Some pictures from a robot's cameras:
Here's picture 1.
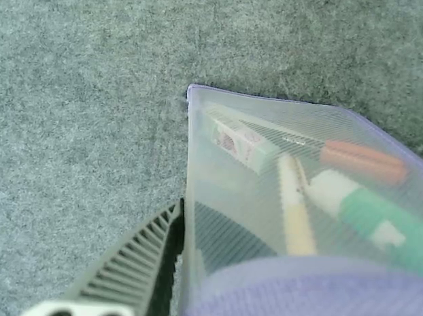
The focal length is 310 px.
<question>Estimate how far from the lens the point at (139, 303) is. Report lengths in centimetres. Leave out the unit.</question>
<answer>7.8</answer>
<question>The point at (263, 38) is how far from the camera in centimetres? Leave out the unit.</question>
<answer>24.7</answer>
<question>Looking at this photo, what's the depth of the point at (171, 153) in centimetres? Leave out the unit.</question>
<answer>25.1</answer>
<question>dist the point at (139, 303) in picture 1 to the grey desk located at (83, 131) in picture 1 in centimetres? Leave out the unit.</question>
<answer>20.0</answer>
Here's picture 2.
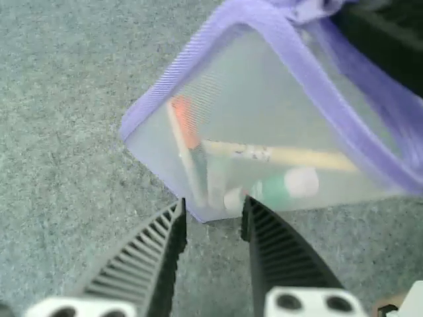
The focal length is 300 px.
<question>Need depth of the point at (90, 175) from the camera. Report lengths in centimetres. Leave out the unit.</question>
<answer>31.2</answer>
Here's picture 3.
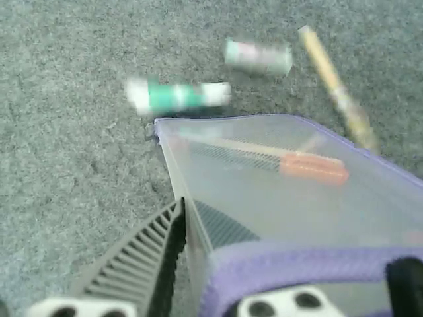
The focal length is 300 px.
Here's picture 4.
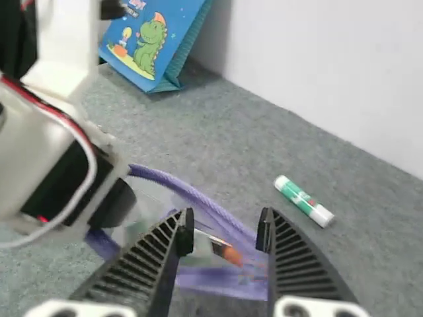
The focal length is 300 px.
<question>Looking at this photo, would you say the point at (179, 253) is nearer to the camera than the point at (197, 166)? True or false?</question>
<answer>true</answer>
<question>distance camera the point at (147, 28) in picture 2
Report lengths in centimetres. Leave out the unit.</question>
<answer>38.9</answer>
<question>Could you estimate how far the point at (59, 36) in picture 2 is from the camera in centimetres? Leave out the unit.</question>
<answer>37.4</answer>
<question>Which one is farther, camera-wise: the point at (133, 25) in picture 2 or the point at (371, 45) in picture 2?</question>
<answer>point at (133, 25) in picture 2</answer>
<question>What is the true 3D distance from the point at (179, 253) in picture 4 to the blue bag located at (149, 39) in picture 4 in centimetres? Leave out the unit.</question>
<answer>48.2</answer>
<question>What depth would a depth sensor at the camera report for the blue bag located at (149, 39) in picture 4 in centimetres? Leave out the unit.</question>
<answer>52.0</answer>
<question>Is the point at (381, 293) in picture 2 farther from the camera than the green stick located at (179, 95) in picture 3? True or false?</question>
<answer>true</answer>
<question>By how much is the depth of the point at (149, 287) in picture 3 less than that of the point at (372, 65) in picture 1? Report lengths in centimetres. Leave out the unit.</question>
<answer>16.6</answer>
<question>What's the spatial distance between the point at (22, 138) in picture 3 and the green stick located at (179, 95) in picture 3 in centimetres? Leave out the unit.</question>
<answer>13.3</answer>
